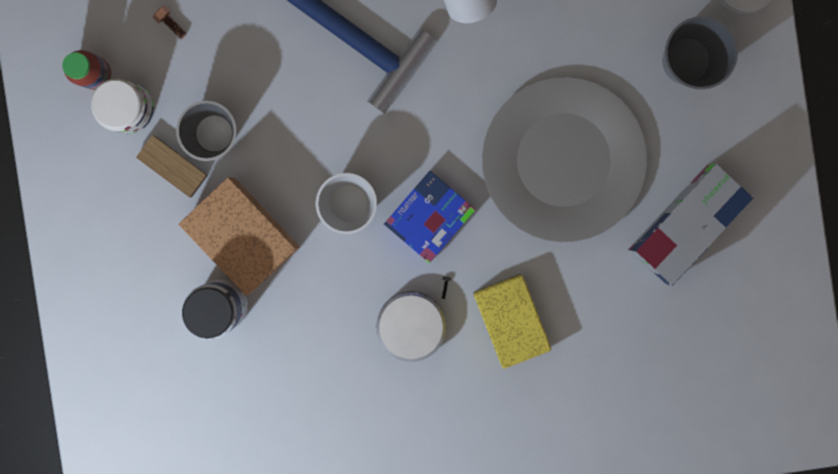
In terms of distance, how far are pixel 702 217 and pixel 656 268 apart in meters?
0.08

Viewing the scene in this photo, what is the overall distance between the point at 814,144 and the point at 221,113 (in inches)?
44.76

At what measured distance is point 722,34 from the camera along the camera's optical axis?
204.7 cm

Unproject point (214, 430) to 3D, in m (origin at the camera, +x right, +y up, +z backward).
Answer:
(-0.253, -0.239, -2.150)

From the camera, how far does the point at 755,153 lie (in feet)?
7.03

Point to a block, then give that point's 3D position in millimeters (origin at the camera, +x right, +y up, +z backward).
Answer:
(171, 166), at (-302, 86, -2121)

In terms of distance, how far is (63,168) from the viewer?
214.3cm

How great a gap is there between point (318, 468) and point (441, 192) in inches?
14.79

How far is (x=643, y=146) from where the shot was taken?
2.13m

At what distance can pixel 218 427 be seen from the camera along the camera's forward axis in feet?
7.05

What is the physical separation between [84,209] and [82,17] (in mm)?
237

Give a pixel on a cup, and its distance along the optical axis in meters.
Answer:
(346, 203), 2.140 meters

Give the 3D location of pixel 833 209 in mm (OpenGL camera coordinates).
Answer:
(674, 44, -2821)

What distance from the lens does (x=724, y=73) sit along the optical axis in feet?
6.70

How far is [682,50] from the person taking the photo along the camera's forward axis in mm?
2136

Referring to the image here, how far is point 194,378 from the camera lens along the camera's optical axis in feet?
7.05
